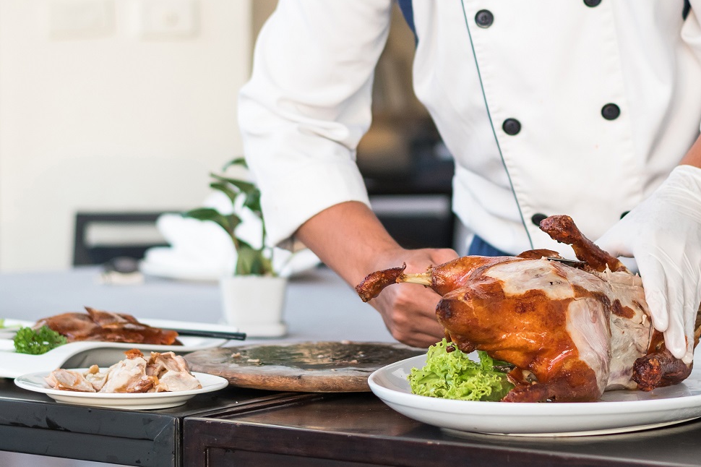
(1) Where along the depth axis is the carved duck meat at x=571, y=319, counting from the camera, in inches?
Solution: Around 48.5 in
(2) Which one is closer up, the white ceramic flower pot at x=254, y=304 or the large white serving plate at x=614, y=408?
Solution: The large white serving plate
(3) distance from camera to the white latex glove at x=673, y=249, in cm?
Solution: Around 140.7 cm
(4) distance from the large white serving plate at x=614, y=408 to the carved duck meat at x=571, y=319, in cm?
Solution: Around 10.8 cm
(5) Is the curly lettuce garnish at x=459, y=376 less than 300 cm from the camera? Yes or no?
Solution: Yes
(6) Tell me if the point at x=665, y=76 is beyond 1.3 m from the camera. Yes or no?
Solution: Yes
